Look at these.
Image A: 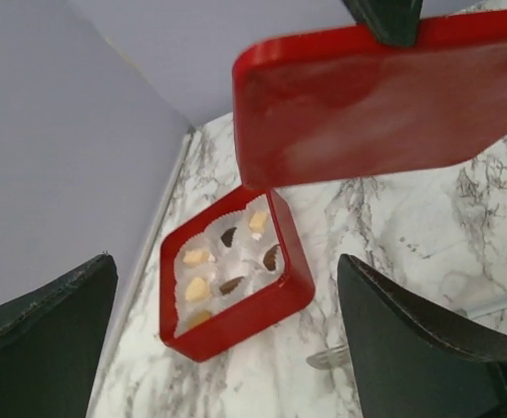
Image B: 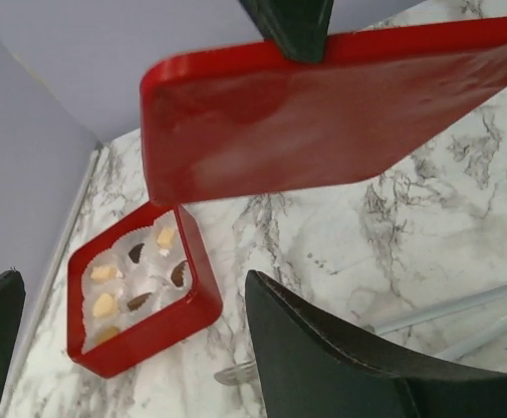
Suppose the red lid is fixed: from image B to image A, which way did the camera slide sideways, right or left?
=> Left
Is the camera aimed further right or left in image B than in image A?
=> Right
